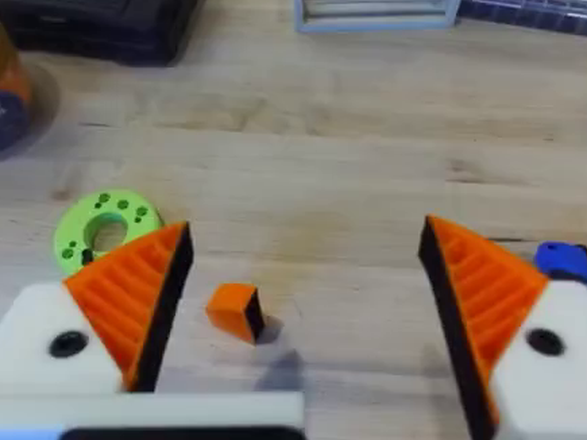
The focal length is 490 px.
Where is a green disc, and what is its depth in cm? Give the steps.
Location: (115, 205)
Edge pixels: (54, 248), (145, 200)
Apparent size = √((145 - 54)² + (248 - 200)²) = 103 px
Actual size ≈ 8.4 cm
Depth = focal length × actual size / apparent size = 490 × 8.4 / 103 = 40.0 cm
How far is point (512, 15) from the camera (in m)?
0.56
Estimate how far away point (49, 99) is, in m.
0.52
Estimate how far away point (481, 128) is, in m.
0.50
